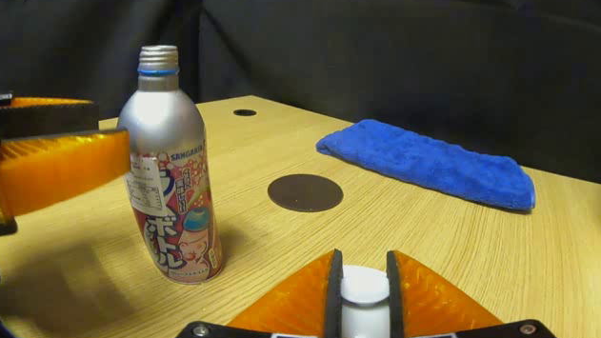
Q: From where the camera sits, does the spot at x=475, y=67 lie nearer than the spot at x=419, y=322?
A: No
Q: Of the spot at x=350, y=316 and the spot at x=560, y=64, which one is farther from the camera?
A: The spot at x=560, y=64
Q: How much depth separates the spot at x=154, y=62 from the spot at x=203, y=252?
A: Approx. 56 mm
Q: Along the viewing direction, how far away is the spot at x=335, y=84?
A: Approx. 648 mm
